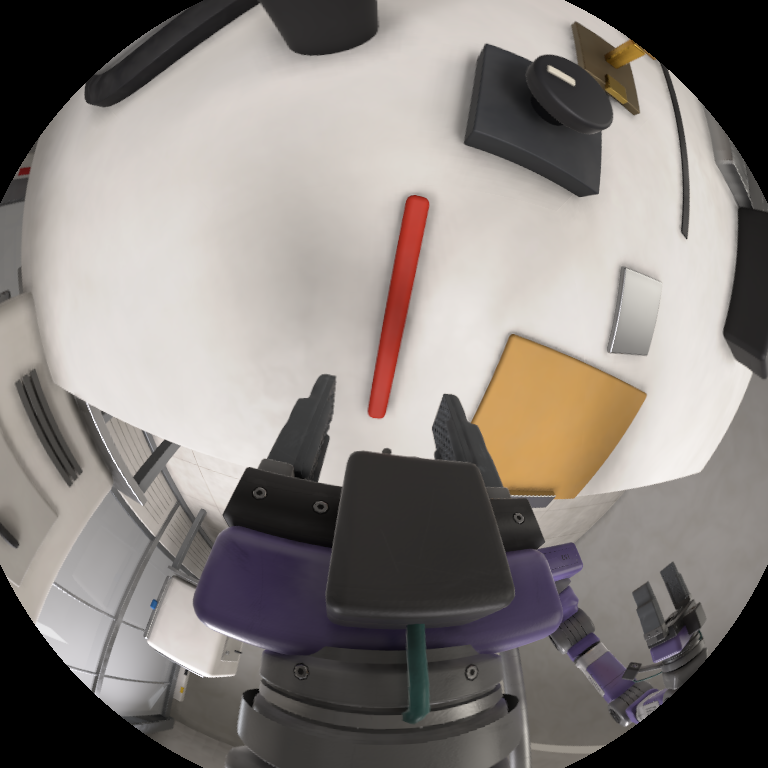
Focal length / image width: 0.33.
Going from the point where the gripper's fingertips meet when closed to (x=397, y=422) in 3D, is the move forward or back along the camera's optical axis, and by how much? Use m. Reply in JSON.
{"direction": "forward", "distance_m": 0.102}

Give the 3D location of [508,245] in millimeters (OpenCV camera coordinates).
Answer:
(104, -116, 175)

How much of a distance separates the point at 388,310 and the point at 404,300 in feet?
0.049

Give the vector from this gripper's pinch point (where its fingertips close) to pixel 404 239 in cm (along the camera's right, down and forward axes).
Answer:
(1.3, -11.8, 0.9)

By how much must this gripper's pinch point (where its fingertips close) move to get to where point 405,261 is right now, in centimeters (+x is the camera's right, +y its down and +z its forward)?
(1.4, -10.3, 1.7)

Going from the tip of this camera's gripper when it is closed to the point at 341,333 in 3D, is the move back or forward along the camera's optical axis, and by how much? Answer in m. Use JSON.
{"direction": "forward", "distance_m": 0.059}

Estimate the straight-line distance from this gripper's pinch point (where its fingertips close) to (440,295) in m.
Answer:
0.105

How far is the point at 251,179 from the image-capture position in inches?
5.84

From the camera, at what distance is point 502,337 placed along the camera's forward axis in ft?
0.702

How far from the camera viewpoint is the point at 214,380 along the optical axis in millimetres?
242

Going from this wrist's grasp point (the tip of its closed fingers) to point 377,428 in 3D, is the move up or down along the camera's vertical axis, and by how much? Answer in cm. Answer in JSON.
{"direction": "down", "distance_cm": 3.4}

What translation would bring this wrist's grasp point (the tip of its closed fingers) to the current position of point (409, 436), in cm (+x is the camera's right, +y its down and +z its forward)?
(2.6, 4.4, 11.1)

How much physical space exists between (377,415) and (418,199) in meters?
0.189

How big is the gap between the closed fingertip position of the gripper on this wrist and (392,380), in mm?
69

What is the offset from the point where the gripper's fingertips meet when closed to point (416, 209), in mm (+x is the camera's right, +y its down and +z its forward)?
(22, -139, -3)

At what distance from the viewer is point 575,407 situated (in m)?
0.240

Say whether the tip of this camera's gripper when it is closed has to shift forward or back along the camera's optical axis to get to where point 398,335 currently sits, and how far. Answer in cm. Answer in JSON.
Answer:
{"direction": "forward", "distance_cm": 4.5}

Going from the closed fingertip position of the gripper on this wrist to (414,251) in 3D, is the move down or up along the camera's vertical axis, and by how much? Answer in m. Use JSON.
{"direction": "up", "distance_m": 0.110}

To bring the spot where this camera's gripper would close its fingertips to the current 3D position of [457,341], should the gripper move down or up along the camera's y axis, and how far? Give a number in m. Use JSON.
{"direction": "up", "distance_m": 0.050}
